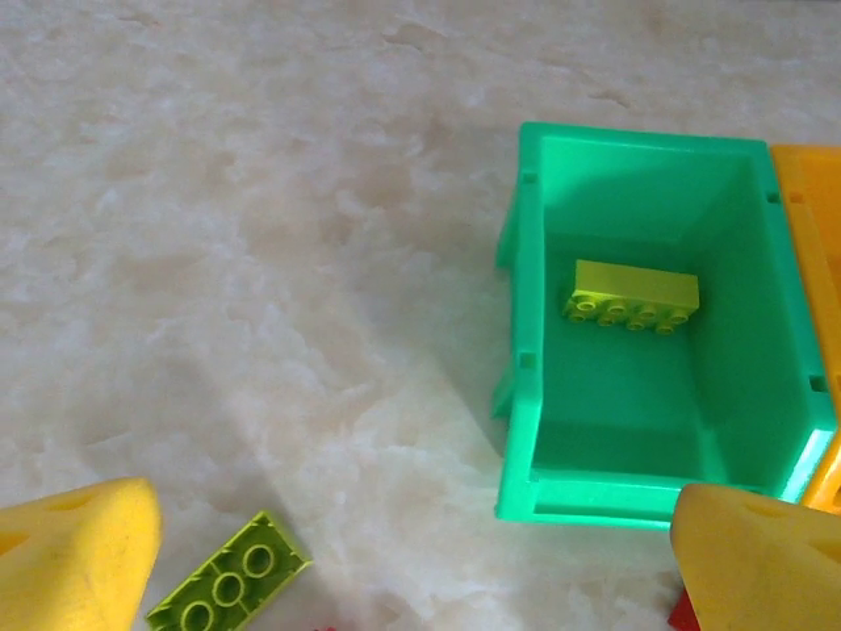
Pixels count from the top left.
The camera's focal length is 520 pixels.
> Based on this wrist cam shot, is the yellow-green lego seen at (640, 299) left of where the TCP is now?
no
> Compute the distance along the gripper's forward axis from the finger tips to the yellow-green lego seen at (640, 299).
17.3 cm
